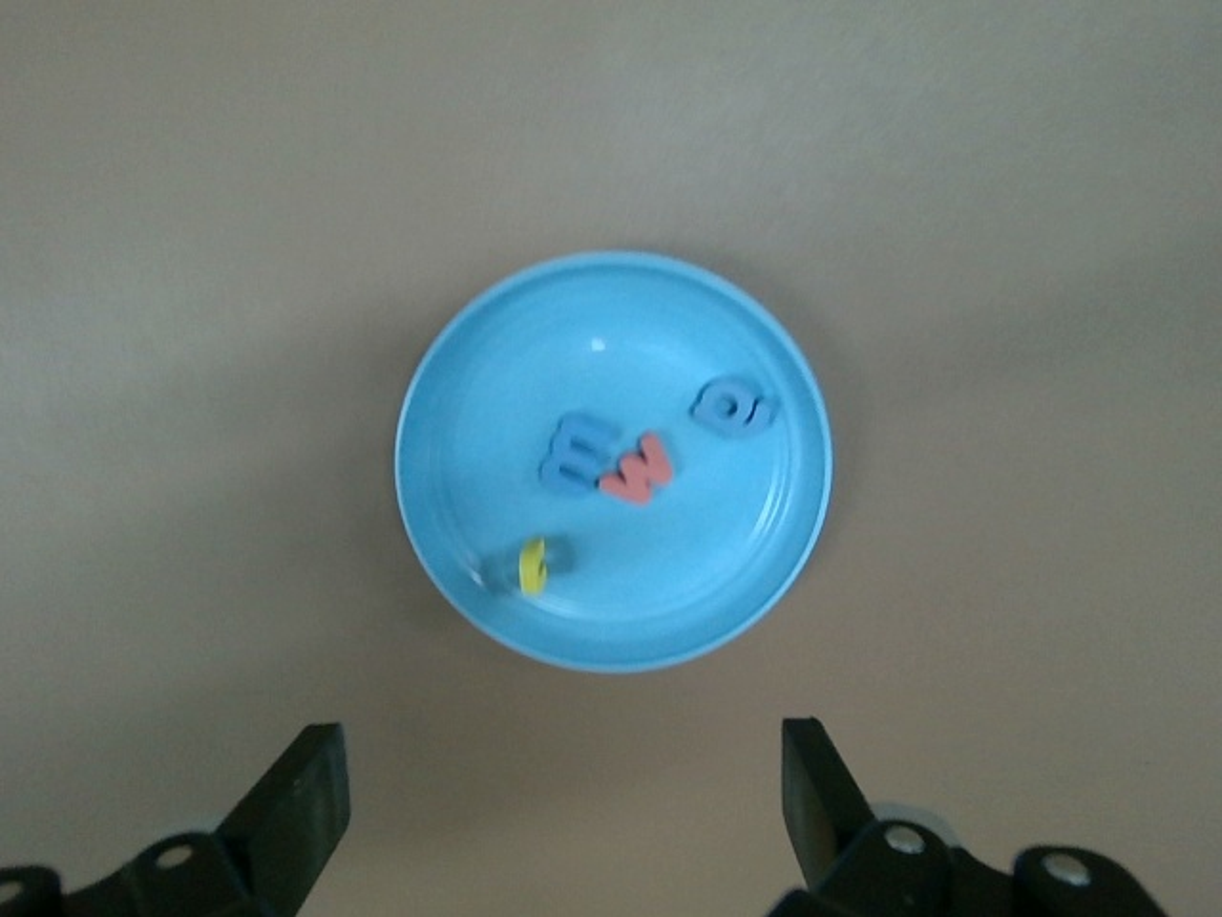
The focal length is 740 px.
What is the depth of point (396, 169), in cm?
32.1
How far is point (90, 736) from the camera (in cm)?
40.6
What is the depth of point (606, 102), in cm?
31.4
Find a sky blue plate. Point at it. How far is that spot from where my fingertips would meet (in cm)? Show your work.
Where the fingertips would meet: pixel (566, 730), depth ~ 16.4 cm
Sky blue plate: pixel (631, 352), depth ~ 34.1 cm
Ahead = object depth - fingertip depth = 34.1 - 16.4 = 17.7 cm
Right of the fingertips ~ 1.8 cm
Down from the fingertips ~ -11.0 cm
Straight-line distance = sqrt(ahead**2 + right**2 + down**2) = sqrt(17.7**2 + 1.8**2 + (-11.0)**2) = 20.9 cm
